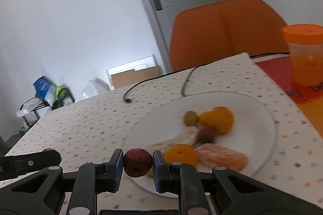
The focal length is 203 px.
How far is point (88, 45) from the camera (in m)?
1.780
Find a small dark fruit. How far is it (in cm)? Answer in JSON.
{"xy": [205, 136], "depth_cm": 26.1}
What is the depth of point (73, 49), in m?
1.810
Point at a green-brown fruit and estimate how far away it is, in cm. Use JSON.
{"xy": [191, 118], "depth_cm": 30.5}
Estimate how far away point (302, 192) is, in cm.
14.6
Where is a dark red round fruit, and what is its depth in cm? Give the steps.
Location: (138, 163)
Opposite edges: (137, 148), (137, 177)
Apparent size = 177 - 148 = 29 px
Physical size ~ 1.9 cm
Distance from the camera = focal length * physical size / apparent size = 203 * 1.9 / 29 = 13.3 cm
